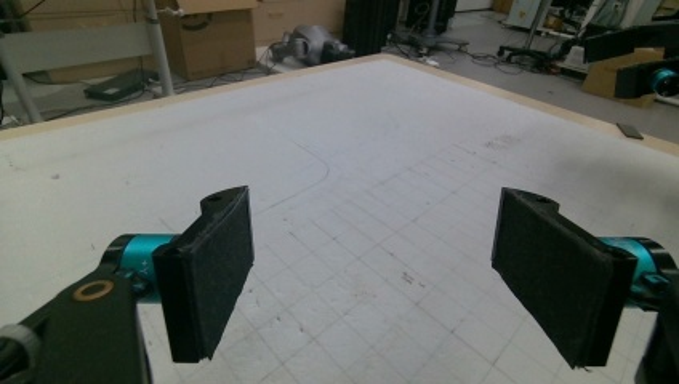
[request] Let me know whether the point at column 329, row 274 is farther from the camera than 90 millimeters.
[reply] Yes.
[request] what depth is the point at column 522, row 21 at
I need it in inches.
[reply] 158 inches.
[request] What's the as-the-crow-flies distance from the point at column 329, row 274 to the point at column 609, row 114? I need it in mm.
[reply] 2806 millimeters.
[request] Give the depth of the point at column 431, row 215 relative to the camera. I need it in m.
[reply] 0.27 meters.
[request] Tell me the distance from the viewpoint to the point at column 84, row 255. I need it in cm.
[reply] 22 centimeters.
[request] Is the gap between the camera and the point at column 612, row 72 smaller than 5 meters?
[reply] Yes.
